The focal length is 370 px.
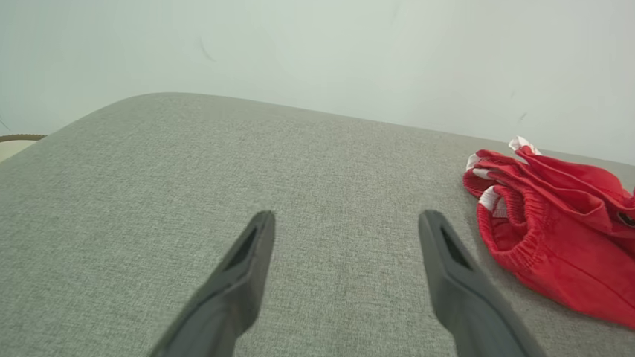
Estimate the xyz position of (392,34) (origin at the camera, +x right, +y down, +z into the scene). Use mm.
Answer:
(116, -221, 554)

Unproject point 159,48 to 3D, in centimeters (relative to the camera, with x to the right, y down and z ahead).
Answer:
(-25.7, -21.2, 60.7)

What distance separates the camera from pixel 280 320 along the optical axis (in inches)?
7.52

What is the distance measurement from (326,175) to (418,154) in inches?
4.42

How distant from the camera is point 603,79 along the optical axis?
544 mm

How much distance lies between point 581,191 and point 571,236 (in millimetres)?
30

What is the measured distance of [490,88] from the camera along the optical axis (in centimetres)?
57.3

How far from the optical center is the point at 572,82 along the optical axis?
0.553 meters

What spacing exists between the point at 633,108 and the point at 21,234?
79.8cm

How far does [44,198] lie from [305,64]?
16.56 inches

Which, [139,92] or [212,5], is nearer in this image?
[212,5]

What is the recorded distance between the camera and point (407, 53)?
1.847 feet

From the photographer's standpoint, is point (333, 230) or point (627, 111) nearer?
point (333, 230)

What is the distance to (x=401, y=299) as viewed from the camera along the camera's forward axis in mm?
206

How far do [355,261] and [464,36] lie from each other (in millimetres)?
463

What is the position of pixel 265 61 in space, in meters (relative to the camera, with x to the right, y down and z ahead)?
(-0.083, -0.189, 0.596)

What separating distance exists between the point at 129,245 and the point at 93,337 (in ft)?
0.202

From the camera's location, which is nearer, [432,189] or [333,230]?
[333,230]

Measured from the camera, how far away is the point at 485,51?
54.9 cm

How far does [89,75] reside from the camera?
641 mm

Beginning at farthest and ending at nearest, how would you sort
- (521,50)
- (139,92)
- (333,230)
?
(139,92)
(521,50)
(333,230)

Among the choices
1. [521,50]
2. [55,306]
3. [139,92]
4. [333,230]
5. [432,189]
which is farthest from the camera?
[139,92]

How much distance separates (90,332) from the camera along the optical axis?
0.180 meters
